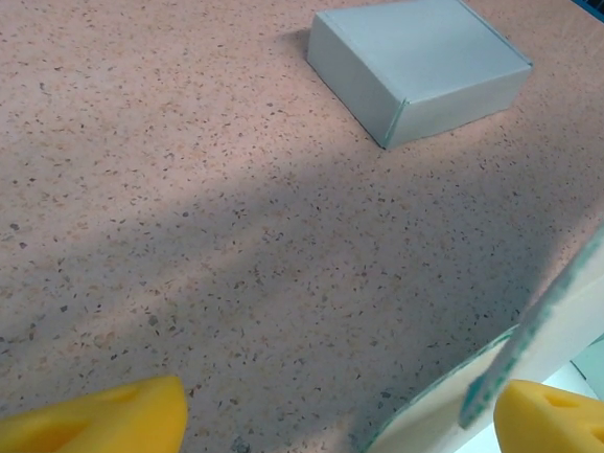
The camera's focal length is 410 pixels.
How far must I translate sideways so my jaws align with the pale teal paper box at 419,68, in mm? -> Right by 54mm.
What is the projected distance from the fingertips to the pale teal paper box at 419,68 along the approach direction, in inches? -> Around 10in.
